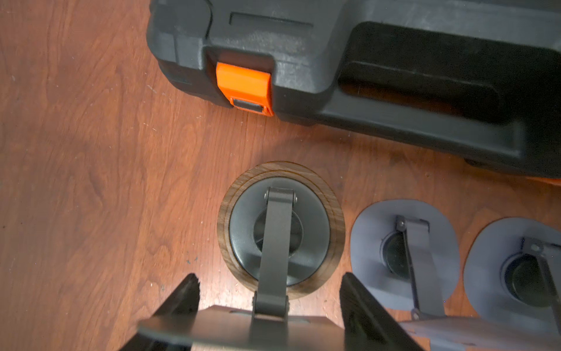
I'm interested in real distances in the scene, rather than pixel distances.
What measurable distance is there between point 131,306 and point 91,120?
0.184 m

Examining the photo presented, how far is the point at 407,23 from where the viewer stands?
106 millimetres

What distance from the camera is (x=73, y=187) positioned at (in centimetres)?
19.9

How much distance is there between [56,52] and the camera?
211 millimetres

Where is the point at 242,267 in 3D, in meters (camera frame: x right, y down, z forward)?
(-0.029, 0.062, 0.145)

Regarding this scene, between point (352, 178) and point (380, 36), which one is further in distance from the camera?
point (352, 178)

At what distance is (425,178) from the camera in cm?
17.4

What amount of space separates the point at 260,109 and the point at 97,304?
0.238 meters

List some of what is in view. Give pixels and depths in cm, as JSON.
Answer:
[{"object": "black case", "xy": [365, 45], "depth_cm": 12.2}, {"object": "table", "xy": [90, 182], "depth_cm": 19.8}]

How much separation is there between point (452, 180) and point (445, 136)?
71 millimetres

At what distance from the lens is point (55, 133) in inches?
8.04

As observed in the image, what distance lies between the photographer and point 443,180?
6.82 inches

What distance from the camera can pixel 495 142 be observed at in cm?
12.2

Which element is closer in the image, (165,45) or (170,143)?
(165,45)

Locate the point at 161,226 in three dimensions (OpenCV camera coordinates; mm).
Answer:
(-117, 46, 189)

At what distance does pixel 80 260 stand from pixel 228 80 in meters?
0.230

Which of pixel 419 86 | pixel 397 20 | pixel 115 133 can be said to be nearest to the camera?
pixel 397 20

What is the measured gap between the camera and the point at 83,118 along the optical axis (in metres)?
0.203
